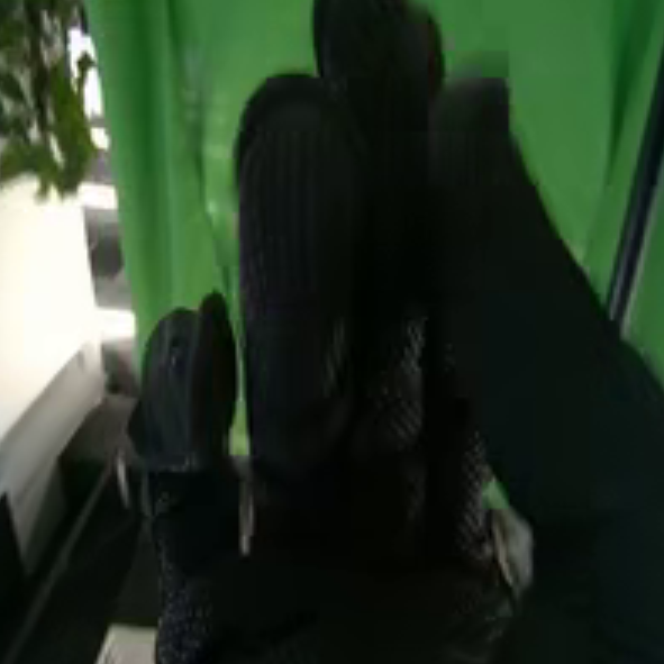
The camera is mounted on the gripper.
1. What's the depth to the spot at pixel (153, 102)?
1.169 m, roughly.
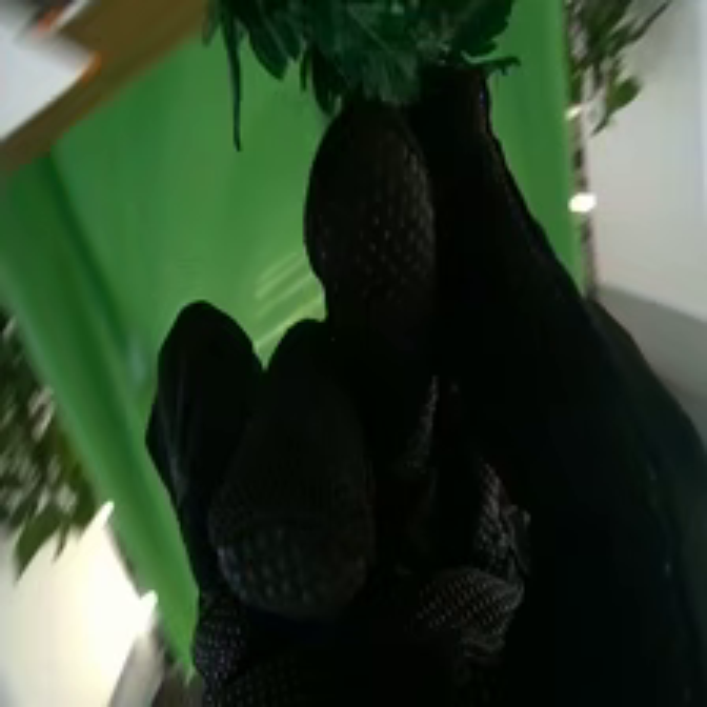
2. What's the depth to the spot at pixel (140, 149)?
1.176 m, roughly.
